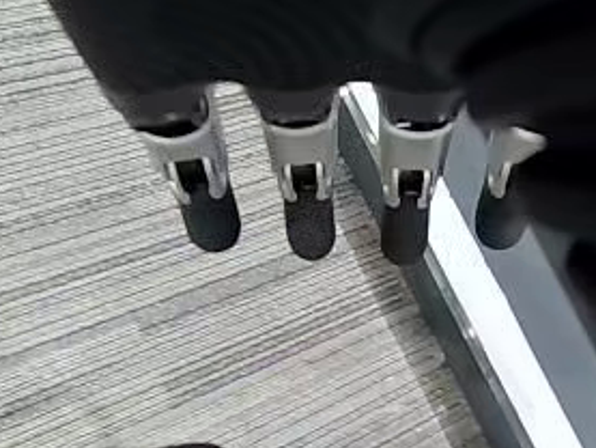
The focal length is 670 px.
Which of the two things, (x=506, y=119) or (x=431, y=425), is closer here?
(x=506, y=119)

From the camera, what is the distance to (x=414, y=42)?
7.5cm

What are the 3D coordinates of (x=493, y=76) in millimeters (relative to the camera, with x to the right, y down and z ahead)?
(20, -15, 69)

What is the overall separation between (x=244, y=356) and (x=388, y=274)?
178 mm

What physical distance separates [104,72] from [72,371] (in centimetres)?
55.4

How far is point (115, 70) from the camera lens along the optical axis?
0.100 metres

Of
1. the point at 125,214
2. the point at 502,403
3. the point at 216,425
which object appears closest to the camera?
the point at 502,403

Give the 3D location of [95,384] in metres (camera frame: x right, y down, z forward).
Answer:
(-0.175, 0.142, 0.608)

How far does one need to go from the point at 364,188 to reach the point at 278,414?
253 millimetres

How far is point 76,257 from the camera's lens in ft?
2.131

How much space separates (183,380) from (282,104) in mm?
525

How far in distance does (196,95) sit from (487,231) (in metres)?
0.070

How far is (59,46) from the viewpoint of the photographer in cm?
72.8

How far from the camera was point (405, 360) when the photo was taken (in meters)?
0.678

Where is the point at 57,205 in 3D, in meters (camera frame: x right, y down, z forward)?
(-0.215, -0.012, 0.665)

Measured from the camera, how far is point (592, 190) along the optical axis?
0.064 meters

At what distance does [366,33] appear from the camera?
3.23 inches

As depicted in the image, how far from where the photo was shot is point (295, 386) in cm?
64.3

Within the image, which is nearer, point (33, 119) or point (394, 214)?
point (394, 214)

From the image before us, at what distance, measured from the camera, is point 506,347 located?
0.531 metres

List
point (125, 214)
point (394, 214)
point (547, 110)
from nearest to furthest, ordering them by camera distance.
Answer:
point (547, 110) → point (394, 214) → point (125, 214)

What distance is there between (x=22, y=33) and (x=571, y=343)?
59.0 centimetres

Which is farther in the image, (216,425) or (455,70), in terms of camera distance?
(216,425)
